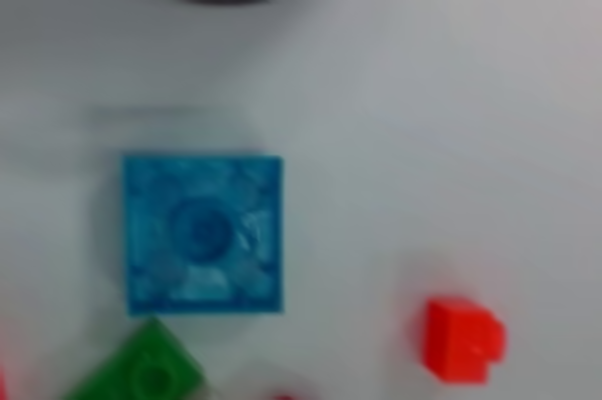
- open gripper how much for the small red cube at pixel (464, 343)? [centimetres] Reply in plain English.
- A grasp on the small red cube at pixel (464, 343) requires a jaw opening of about 1.9 cm.
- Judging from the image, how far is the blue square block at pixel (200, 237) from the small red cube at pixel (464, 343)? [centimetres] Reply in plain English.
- The real-world distance between the blue square block at pixel (200, 237) and the small red cube at pixel (464, 343) is approximately 5.8 cm.
